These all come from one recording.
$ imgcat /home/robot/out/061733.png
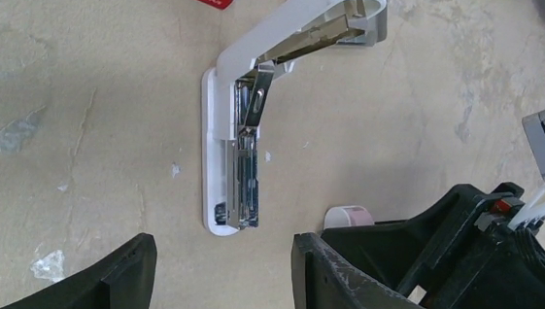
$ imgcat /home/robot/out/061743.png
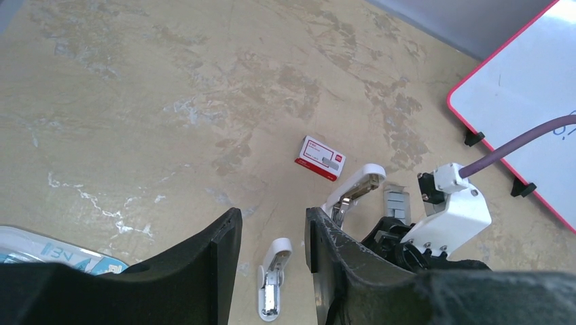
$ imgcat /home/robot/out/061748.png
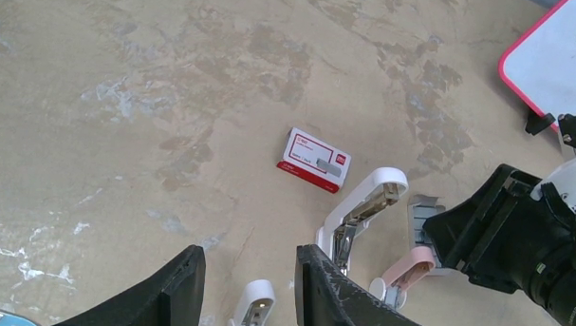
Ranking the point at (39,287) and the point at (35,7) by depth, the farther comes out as the point at (35,7).
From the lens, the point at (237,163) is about 392 mm away.
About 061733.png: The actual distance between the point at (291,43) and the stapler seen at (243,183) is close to 87 mm.
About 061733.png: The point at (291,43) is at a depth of 200 mm.
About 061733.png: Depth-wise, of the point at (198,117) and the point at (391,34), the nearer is the point at (198,117).
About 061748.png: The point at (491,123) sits 533 mm from the camera.
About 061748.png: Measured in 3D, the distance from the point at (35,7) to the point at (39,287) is 244 mm.
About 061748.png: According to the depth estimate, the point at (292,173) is 407 mm from the camera.
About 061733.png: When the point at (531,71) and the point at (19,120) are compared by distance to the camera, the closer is the point at (19,120).
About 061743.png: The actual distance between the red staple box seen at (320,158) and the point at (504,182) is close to 419 mm.
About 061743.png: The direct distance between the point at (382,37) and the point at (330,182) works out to 317 mm.
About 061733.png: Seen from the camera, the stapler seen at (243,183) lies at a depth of 245 mm.
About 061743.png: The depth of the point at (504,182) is 579 mm.
